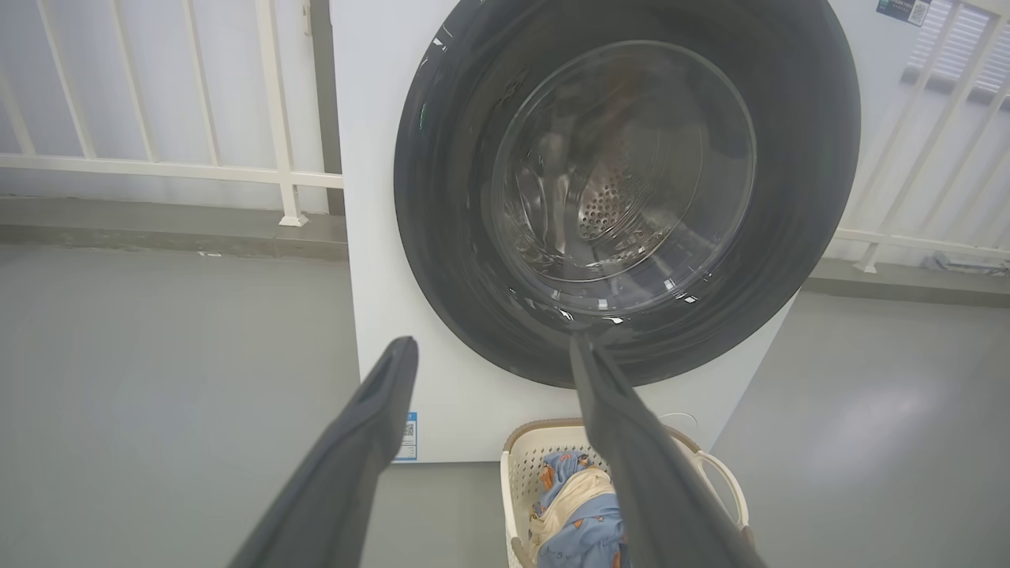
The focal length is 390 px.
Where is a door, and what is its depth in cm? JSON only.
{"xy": [443, 236], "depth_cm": 41.3}
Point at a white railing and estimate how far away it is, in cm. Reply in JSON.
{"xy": [181, 170], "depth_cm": 123.5}
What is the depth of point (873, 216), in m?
1.550
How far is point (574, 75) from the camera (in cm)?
37.4
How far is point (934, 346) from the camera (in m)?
1.231
